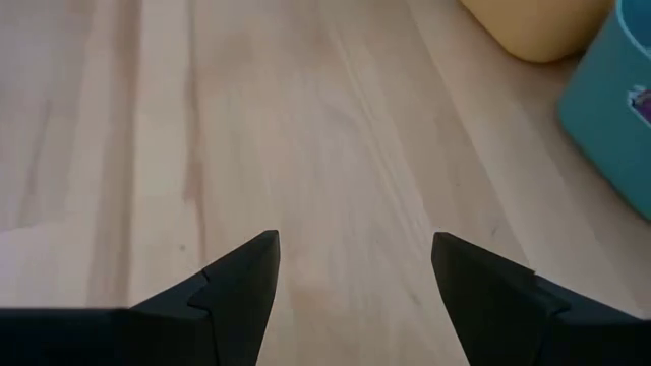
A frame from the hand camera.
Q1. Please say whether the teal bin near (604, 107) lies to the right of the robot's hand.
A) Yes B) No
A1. A

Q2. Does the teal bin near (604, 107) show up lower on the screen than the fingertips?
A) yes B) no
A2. B

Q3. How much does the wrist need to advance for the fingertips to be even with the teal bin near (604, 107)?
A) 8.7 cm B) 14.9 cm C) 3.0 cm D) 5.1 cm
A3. A

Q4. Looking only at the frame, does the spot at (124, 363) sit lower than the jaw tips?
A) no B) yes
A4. B

